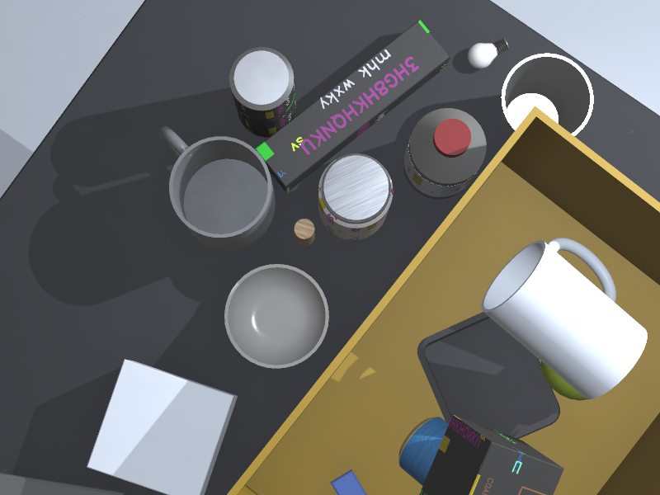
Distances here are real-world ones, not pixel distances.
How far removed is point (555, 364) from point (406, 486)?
23.8 cm

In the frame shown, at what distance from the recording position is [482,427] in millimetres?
1161

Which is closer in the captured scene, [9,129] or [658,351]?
[658,351]

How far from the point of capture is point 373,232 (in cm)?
130.2

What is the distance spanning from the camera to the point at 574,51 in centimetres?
205.1

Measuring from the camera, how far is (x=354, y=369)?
4.297ft

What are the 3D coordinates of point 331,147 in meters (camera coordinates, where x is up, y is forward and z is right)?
(0.088, 1.293, 0.001)

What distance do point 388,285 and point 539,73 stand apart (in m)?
0.23

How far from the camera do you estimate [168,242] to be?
132.3 cm

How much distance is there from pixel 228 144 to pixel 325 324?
179 mm

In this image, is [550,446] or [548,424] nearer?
[548,424]

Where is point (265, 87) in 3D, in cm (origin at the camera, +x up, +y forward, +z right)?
(13.0, 120.2, -5.3)

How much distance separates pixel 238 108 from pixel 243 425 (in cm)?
28.1

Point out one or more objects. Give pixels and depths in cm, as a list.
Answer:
- bowl [276,316]: 131.3 cm
- mug [220,190]: 132.4 cm

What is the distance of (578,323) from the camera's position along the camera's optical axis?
3.621 ft

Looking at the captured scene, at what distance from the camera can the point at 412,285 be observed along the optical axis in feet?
4.32

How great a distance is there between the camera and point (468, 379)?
124.9cm
